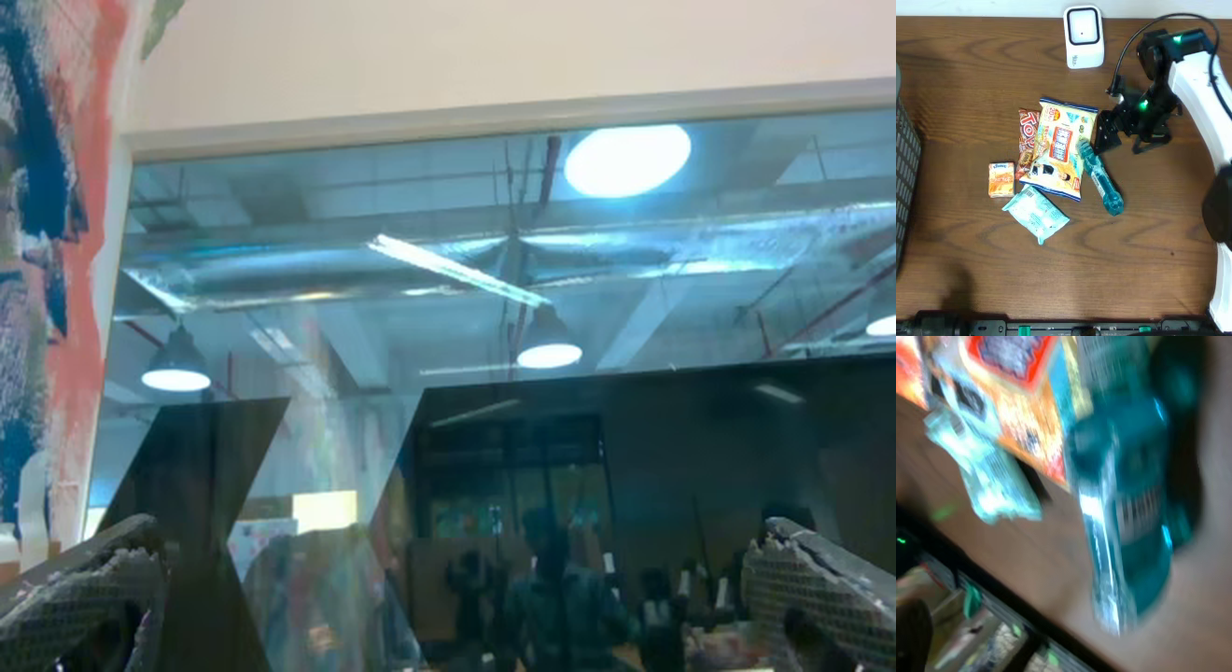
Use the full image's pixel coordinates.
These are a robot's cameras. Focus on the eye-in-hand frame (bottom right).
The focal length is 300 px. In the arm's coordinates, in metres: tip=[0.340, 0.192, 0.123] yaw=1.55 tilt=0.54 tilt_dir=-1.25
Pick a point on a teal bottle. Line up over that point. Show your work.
Teal bottle: at (1126, 514)
Spot straight below the gripper: (1165, 477)
Offset right in the image ≈ -0.011 m
Offset up in the image ≈ -0.011 m
Image right, in the arm's axes = (cos(yaw), sin(yaw)) = (cos(1.55), sin(1.55)) = (0.021, 1.000)
Image up, in the arm's axes = (-sin(yaw), cos(yaw)) = (-1.000, 0.021)
Move = offset right × image right + offset up × image up = -0.011 × (0.021, 1.000) + (-0.011) × (-1.000, 0.021) = (0.011, -0.011) m
New position = tip + move = (0.340, 0.192) + (0.011, -0.011) = (0.351, 0.181) m
Distance to move = √(0.011² + (-0.011)²) = 0.016 m
Lined up before moving (within 0.02 m)? 0.016 < 0.02, so yes
